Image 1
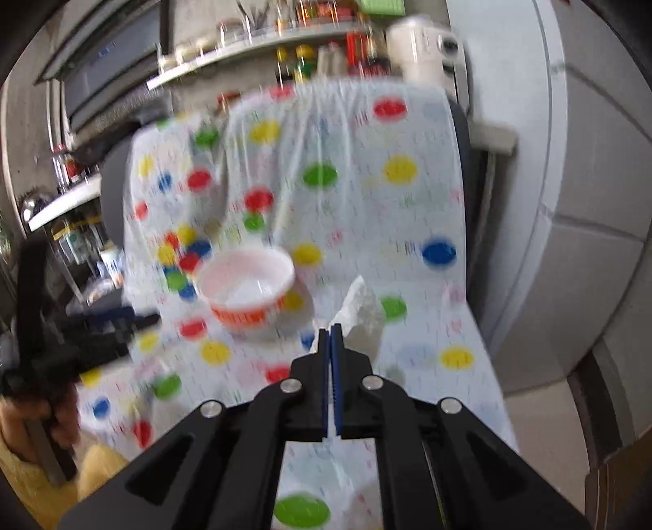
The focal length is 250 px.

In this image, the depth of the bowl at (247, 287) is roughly sixteen inches.
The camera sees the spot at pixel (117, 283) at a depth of forty-one inches.
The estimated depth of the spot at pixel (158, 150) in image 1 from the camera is fifteen inches.
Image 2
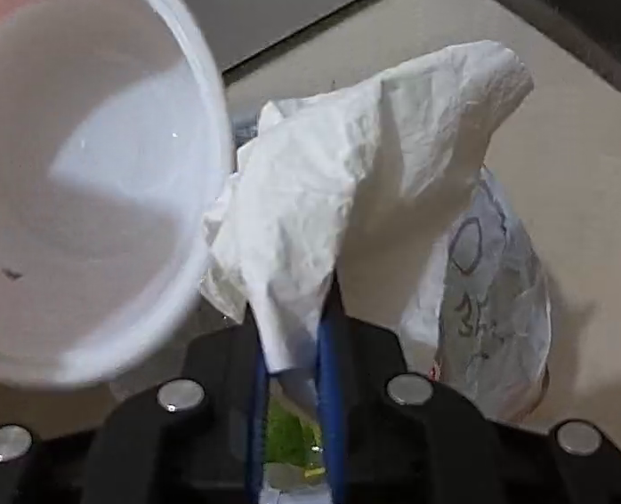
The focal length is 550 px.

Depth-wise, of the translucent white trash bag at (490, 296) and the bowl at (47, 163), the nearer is the bowl.
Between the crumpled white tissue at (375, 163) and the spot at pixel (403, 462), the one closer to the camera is the spot at pixel (403, 462).
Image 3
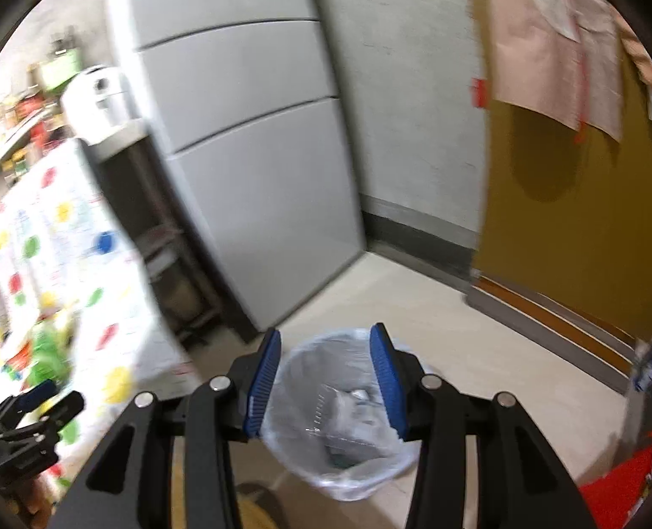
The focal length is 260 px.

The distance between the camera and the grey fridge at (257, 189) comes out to twenty-five inches.
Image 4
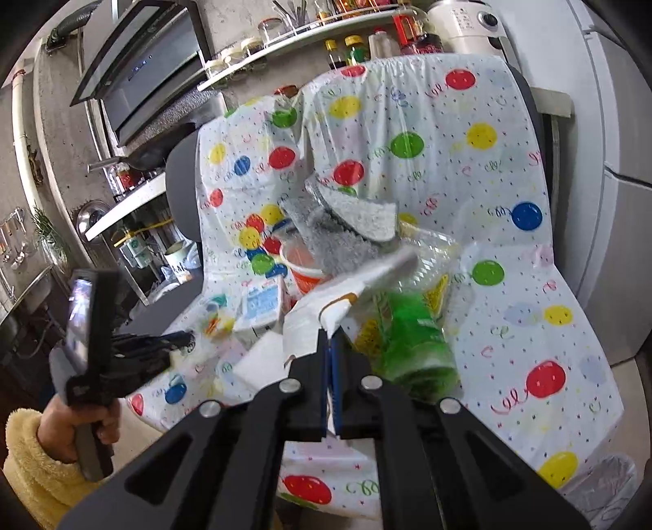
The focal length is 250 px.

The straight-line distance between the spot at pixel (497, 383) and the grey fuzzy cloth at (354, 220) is nine inches.
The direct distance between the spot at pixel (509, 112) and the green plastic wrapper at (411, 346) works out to fifteen inches.
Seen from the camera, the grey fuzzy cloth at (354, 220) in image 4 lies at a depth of eleven inches.
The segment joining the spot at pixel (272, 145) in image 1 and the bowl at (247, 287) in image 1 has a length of nine inches.
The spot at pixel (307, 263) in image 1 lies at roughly sixteen inches from the camera.
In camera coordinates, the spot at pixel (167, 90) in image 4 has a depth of thirty-one inches.
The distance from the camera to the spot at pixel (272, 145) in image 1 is fourteen inches.
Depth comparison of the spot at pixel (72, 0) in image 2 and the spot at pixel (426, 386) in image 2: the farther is the spot at pixel (72, 0) in image 2.
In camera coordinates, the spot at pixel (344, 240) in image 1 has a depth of fifteen inches.
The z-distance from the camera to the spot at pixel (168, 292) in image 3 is twenty-eight inches.
